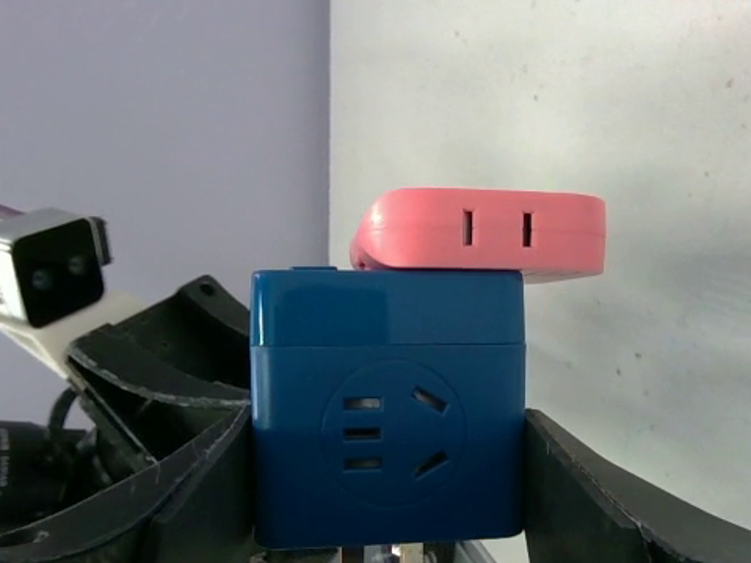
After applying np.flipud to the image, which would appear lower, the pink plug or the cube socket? The pink plug
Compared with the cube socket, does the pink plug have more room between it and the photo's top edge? No
